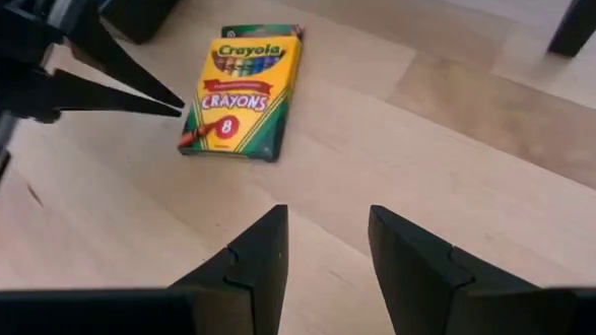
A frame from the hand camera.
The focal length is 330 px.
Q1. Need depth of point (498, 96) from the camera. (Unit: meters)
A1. Roughly 0.207 meters from the viewpoint.

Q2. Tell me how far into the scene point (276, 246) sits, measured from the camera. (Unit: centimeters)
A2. Somewhere near 7.7 centimeters.

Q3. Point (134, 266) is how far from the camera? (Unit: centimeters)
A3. Maybe 21.6 centimeters.

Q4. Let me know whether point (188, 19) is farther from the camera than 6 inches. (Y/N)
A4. Y

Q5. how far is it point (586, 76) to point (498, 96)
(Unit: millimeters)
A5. About 53 millimeters, straight-line.

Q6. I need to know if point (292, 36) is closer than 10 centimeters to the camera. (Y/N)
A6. N

